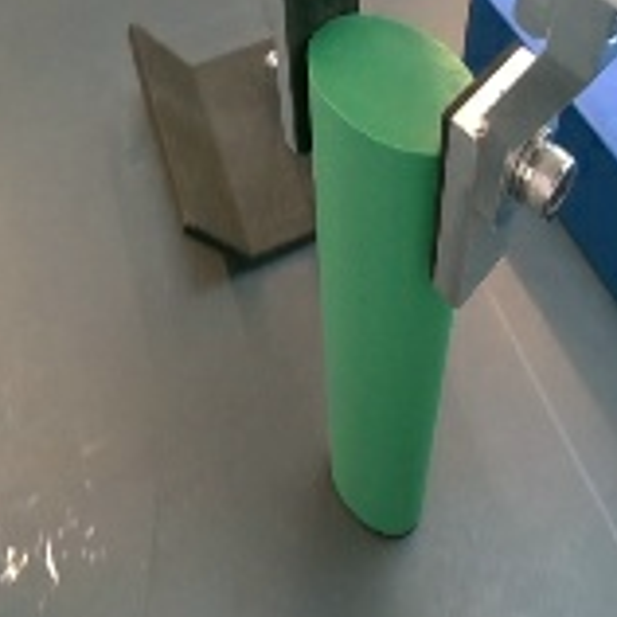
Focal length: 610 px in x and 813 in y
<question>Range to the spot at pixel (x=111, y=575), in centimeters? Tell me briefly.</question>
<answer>About 24.3 centimeters.</answer>
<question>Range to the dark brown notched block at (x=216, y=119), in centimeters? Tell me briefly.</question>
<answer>About 34.4 centimeters.</answer>
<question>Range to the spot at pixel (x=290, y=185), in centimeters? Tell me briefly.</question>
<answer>About 31.8 centimeters.</answer>
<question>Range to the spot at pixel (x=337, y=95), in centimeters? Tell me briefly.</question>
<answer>About 13.3 centimeters.</answer>
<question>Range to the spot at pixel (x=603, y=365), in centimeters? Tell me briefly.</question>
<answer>About 26.6 centimeters.</answer>
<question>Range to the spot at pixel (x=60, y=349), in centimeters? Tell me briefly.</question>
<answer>About 29.1 centimeters.</answer>
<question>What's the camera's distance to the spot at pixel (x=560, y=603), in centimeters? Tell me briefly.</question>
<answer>Its depth is about 22.3 centimeters.</answer>
